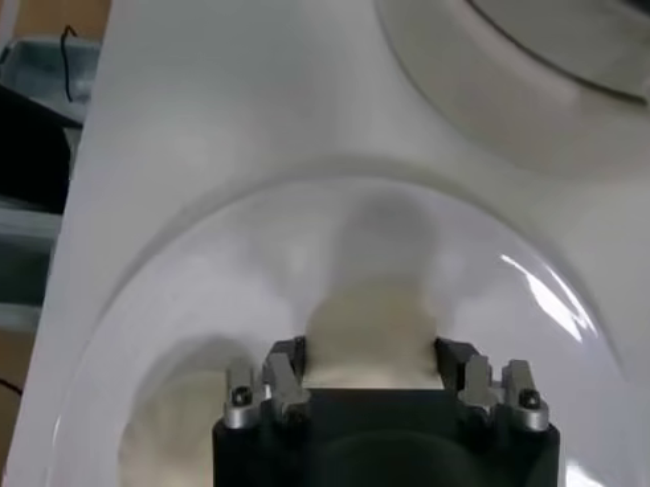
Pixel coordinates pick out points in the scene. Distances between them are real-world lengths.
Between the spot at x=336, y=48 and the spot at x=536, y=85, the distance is 15 centimeters.
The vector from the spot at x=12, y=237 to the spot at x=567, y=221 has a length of 89 centimeters.
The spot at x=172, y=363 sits 25 centimeters from the camera.
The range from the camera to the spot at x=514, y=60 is 19 centimeters.
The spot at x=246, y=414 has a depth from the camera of 15 centimeters.
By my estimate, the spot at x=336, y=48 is 30 centimeters from the camera.
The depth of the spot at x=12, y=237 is 80 centimeters.
